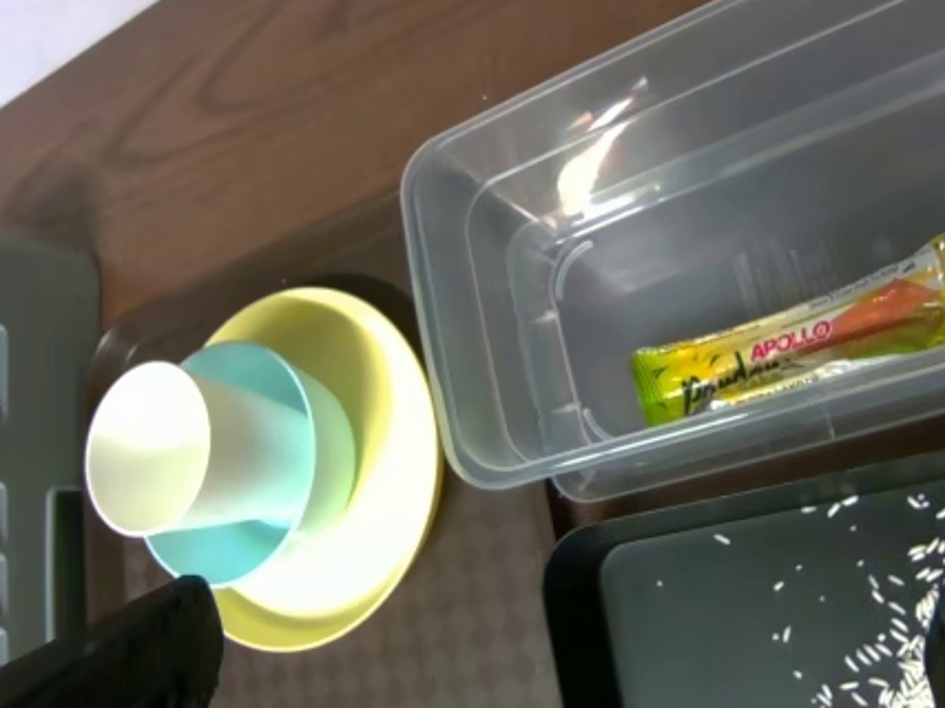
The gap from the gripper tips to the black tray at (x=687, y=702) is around 22.7 cm.
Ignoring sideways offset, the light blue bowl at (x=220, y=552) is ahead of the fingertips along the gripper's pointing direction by 21.7 cm.
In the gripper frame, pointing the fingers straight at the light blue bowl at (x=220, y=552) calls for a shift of 17.4 cm left and 15.6 cm down.
